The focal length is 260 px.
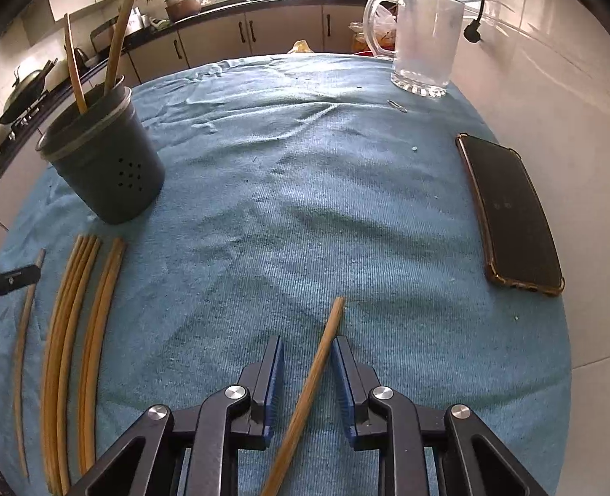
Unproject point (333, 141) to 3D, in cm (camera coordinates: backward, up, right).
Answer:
(-20.9, 9.2, 2.4)

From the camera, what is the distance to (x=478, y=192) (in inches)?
6.60

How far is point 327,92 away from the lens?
260mm

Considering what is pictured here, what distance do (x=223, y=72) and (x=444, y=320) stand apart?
43.7 centimetres

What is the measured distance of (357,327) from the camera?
0.423 feet

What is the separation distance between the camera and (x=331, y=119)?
0.750 ft

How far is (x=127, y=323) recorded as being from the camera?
134 mm

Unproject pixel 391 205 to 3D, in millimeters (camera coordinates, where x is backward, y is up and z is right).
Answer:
(-170, 30, 60)

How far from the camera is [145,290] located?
14.6 cm

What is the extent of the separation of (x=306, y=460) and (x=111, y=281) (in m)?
0.17

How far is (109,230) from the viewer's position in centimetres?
17.6

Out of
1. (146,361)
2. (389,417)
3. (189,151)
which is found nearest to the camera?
(389,417)

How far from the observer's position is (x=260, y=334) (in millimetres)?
129

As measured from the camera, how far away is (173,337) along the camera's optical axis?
129 millimetres

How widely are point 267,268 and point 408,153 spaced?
0.15m

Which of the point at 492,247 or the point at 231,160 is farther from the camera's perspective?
the point at 231,160

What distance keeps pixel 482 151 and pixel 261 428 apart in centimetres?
27.0

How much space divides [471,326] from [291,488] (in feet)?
0.44

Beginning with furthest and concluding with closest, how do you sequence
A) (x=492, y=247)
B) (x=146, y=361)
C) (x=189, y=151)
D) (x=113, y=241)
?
(x=189, y=151), (x=113, y=241), (x=492, y=247), (x=146, y=361)

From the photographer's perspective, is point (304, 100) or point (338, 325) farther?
point (304, 100)

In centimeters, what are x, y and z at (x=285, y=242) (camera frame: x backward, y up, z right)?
(-15.8, 0.4, -1.2)

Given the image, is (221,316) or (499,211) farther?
(499,211)

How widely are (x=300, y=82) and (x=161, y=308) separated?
0.30 metres
